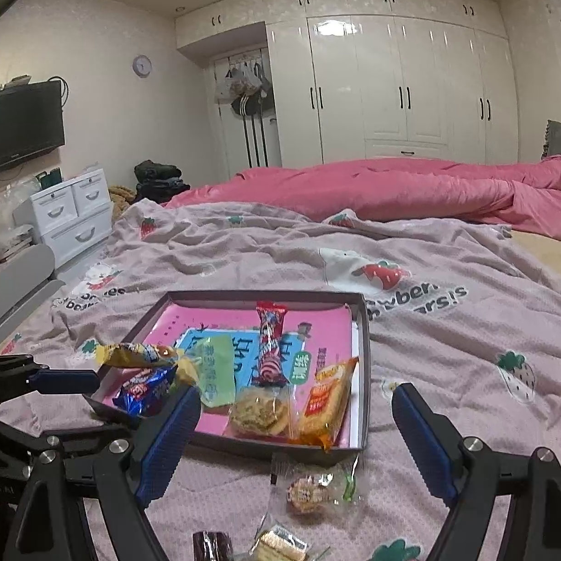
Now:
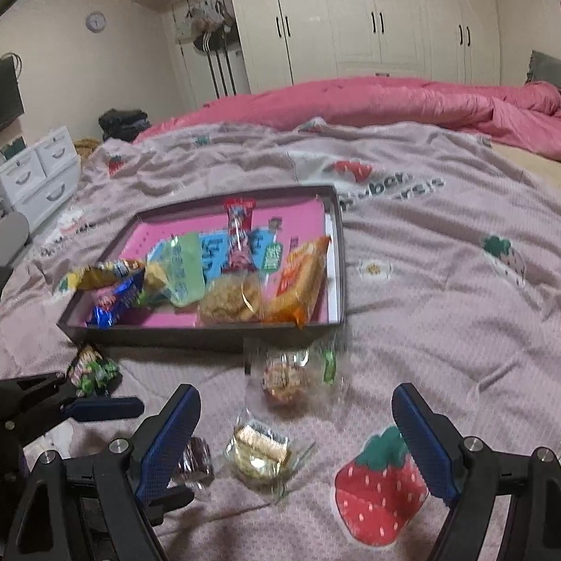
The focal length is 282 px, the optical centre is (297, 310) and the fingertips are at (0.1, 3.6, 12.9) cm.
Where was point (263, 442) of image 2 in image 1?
[285, 546]
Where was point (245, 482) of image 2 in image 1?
out of view
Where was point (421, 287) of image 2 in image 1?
[437, 406]
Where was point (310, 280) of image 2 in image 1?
[337, 405]
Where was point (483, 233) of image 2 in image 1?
[500, 349]
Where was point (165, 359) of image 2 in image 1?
[193, 455]
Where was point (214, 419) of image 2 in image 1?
[237, 517]
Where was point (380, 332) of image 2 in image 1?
[396, 453]
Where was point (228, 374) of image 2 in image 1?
[254, 479]
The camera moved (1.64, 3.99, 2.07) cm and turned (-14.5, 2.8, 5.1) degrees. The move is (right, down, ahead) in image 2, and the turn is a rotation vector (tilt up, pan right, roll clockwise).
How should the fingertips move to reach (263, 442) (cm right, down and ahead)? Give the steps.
Match in image 1: (285, 546)
Lens distortion: too large to triangulate
Depth by eye ≈ 15.1 cm
Right of the camera ≈ -2.0 cm
Down from the camera ≈ 7.7 cm
Offset = (right, down, depth) - fingertips = (-2.0, 7.7, 15.1) - (0.1, 3.6, 12.9) = (-2.1, 4.1, 2.2) cm
Between the fingers? no
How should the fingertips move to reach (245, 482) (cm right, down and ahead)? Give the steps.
Match in image 1: out of view, so can't triangulate
Depth by eye ≈ 14.9 cm
Right of the camera ≈ -3.2 cm
Down from the camera ≈ 10.7 cm
Offset = (right, down, depth) - fingertips = (-3.2, 10.7, 14.9) - (0.1, 3.6, 12.9) = (-3.3, 7.1, 2.0) cm
Between the fingers? no
